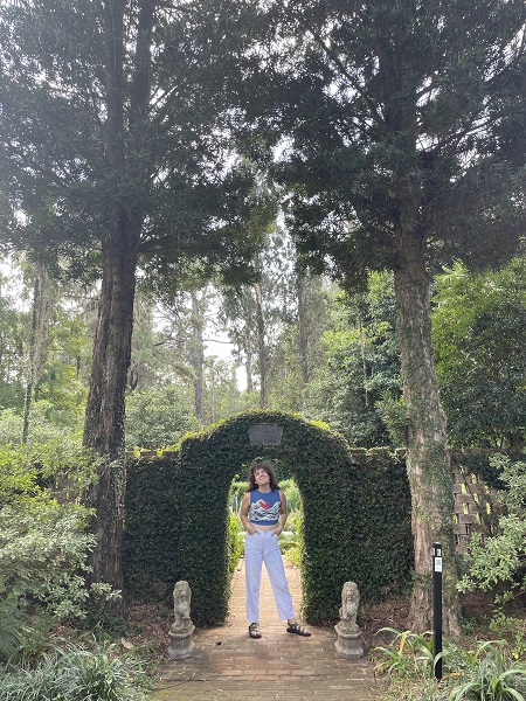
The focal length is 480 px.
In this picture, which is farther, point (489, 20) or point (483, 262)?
point (483, 262)

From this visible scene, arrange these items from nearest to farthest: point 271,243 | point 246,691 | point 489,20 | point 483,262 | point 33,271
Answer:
point 246,691
point 489,20
point 483,262
point 33,271
point 271,243

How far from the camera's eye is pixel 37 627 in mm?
3680

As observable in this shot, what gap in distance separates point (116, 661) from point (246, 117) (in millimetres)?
5525

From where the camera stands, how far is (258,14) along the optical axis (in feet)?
16.4

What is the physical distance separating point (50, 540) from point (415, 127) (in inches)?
197

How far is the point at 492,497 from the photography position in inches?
214

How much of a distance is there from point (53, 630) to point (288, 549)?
20.8 ft

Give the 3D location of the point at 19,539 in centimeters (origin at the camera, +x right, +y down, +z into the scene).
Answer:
(-167, 130, 327)

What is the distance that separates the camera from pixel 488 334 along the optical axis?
6.36 meters

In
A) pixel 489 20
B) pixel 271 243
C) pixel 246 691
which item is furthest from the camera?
pixel 271 243

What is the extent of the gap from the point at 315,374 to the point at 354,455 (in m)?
10.5

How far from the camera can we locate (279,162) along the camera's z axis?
18.3ft

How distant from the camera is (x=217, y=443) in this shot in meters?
5.60

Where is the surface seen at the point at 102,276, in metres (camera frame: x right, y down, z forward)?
(-2.02, -0.93, 5.99)

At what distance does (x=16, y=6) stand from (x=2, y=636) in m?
5.49

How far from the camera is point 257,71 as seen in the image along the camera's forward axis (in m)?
5.45

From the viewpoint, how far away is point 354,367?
12617 mm

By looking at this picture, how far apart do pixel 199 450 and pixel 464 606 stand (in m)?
3.32

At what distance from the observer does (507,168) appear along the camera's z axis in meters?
4.44

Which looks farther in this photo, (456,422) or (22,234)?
(456,422)

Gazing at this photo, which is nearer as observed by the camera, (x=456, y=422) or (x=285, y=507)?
(x=285, y=507)

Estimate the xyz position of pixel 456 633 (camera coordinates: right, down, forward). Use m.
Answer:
(1.77, 2.59, 4.36)
